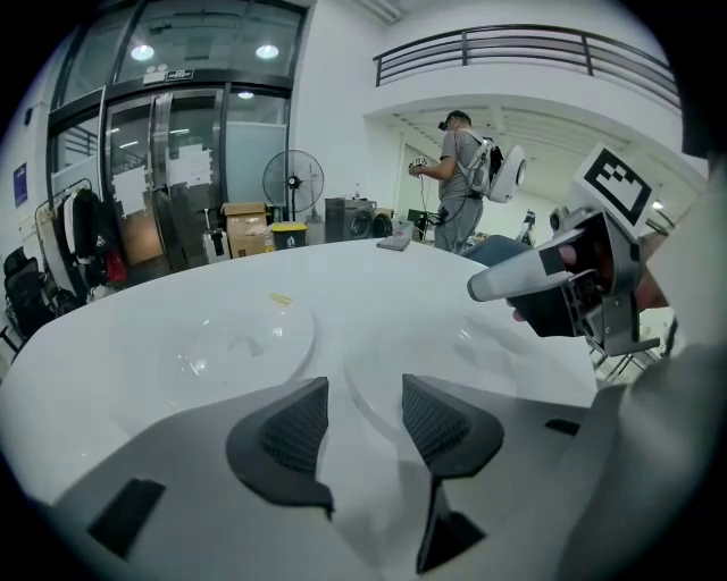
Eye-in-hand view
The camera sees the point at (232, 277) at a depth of 9.8 in.
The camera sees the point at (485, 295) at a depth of 5.3 in.
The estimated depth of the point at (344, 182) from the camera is 97.8 in.
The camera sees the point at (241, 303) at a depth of 7.6 in.
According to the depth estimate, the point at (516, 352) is 6.1 in from the camera.
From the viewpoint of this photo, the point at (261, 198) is 83.2 in away.
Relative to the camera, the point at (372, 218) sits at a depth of 94.8 in.
